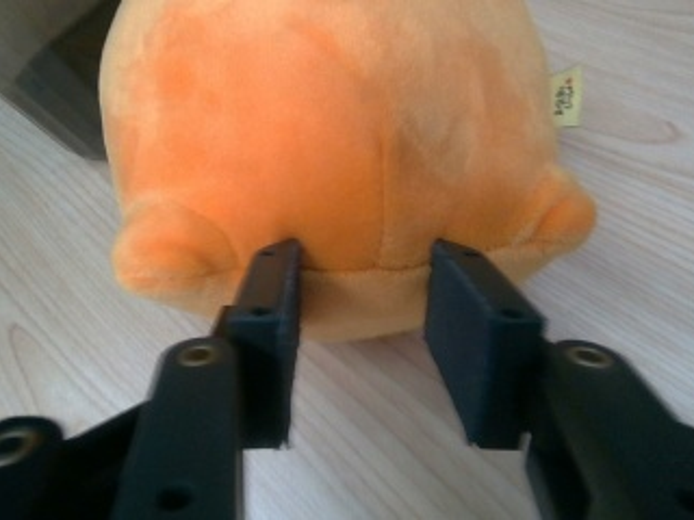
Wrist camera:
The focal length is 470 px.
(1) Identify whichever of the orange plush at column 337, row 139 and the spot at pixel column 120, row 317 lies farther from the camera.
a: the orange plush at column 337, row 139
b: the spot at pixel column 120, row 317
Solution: b
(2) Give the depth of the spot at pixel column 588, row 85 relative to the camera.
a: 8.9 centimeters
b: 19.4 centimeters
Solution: b
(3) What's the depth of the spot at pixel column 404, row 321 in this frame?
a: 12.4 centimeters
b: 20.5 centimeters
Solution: a
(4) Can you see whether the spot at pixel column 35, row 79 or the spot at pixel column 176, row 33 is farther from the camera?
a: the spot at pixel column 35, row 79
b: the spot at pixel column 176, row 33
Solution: a
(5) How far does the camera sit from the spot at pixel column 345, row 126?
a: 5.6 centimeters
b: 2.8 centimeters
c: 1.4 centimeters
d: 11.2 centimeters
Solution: d
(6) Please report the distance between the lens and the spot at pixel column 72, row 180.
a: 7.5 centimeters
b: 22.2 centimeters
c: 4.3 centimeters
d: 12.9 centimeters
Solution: b
